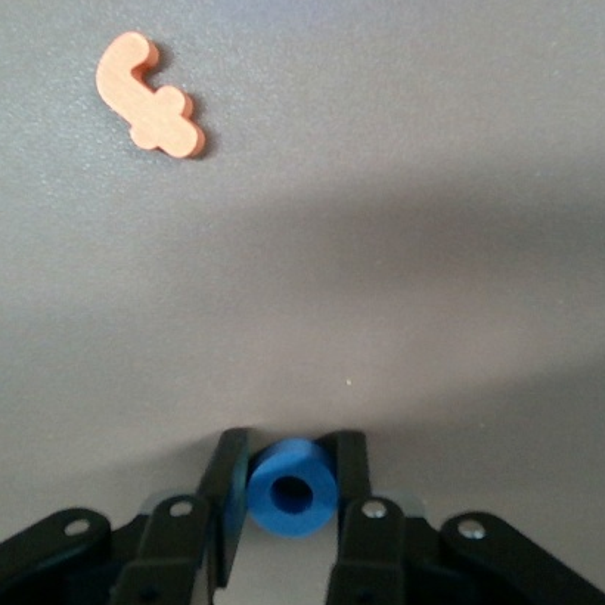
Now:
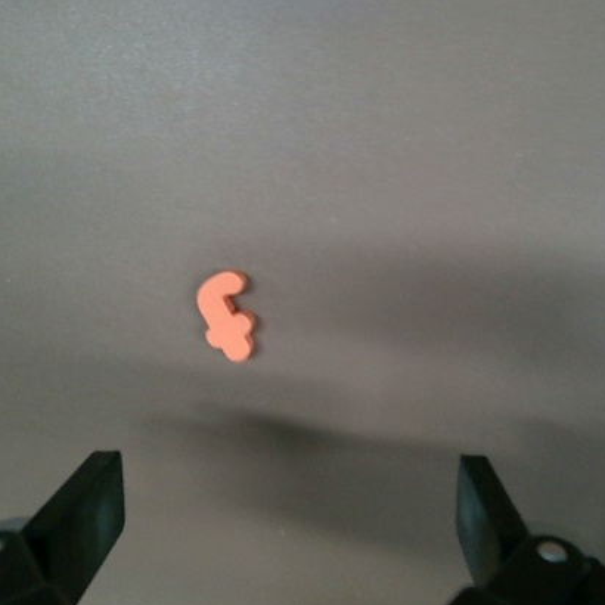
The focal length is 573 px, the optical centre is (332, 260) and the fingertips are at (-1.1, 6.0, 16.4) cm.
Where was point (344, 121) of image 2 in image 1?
out of view
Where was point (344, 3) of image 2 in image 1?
out of view
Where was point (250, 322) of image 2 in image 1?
[183, 100]
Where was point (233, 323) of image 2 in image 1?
[158, 104]
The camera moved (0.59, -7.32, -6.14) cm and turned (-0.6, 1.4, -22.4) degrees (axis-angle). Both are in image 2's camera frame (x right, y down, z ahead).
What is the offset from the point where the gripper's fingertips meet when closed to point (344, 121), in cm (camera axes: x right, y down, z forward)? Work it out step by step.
Match in image 1: out of view, so can't triangulate
Depth ≈ 19.2 cm
Right of the camera = (x − centre x) × depth / focal length = (344 − 332) × 19.2 / 573 = 0.4 cm
Down from the camera = (y − centre y) × depth / focal length = (121 − 260) × 19.2 / 573 = -4.7 cm
Offset = (right, down, depth) − fingertips = (0.4, -4.7, 19.2) − (-1.1, 6.0, 16.4) = (1.5, -10.7, 2.8) cm
If I closed now, would that point be between the fingertips? no
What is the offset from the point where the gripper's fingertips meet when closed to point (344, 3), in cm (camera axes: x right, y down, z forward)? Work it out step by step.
Match in image 1: out of view, so can't triangulate
Depth ≈ 18.7 cm
Right of the camera = (x − centre x) × depth / focal length = (344 − 332) × 18.7 / 573 = 0.4 cm
Down from the camera = (y − centre y) × depth / focal length = (3 − 260) × 18.7 / 573 = -8.4 cm
Offset = (right, down, depth) − fingertips = (0.4, -8.4, 18.7) − (-1.1, 6.0, 16.4) = (1.5, -14.4, 2.3) cm
If I closed now, would that point be between the fingertips? no
